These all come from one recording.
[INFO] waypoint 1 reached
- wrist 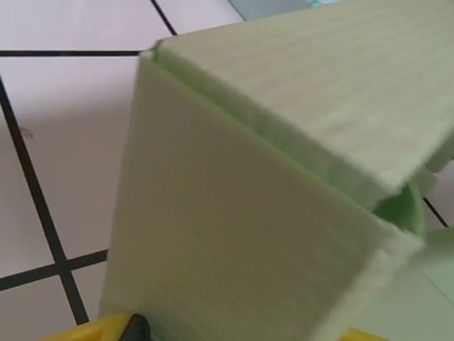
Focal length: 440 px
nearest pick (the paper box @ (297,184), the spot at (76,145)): the paper box @ (297,184)
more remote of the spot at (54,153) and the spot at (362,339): the spot at (54,153)
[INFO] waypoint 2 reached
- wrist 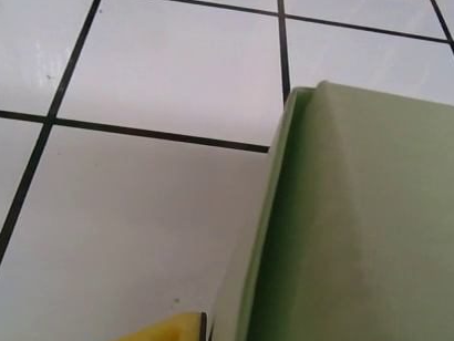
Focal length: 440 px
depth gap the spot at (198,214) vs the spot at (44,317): 3.1 centimetres
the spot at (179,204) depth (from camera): 16.0 centimetres
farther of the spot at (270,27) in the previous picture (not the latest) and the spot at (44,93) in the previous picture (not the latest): the spot at (44,93) in the previous picture (not the latest)
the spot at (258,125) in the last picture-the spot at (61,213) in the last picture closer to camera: the spot at (61,213) in the last picture
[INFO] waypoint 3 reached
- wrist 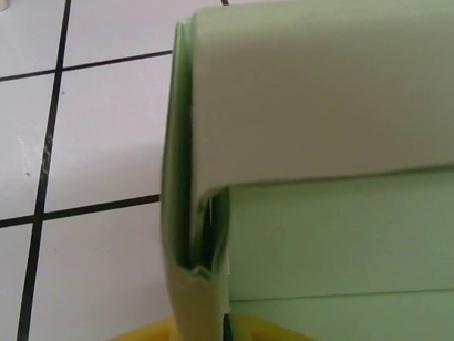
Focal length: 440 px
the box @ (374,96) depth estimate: 5.4 centimetres
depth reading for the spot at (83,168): 18.4 centimetres
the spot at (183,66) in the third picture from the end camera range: 5.8 centimetres
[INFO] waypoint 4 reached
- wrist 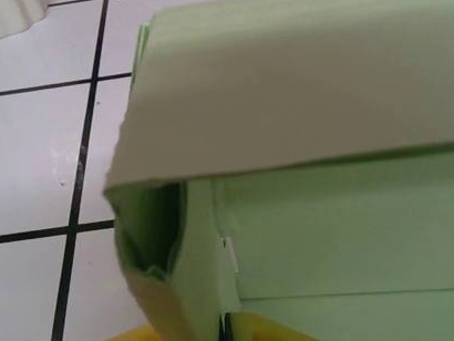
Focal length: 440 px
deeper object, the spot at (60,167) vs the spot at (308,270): the spot at (60,167)
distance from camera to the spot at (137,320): 13.9 centimetres
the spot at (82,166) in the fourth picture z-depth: 18.9 centimetres
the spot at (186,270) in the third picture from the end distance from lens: 14.5 centimetres
